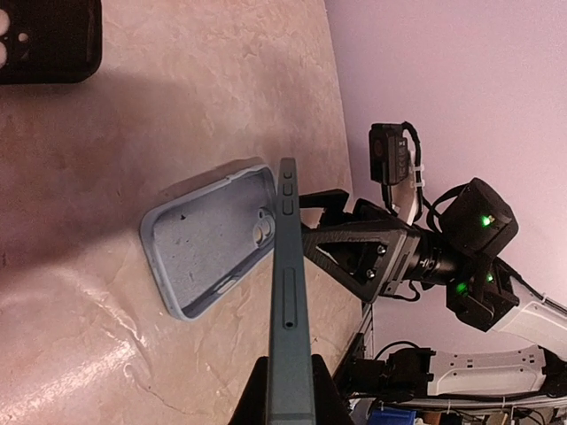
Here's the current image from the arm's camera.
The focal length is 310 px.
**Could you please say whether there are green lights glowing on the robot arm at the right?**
Yes, there are.

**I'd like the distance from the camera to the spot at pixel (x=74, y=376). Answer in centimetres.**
11.8

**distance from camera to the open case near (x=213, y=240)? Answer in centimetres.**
22.8

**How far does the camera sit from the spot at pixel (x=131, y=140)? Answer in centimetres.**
16.4

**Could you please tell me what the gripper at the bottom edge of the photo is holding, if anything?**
A slim, blue-grey phone-like object

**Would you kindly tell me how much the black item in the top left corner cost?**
I can't tell from the photo.

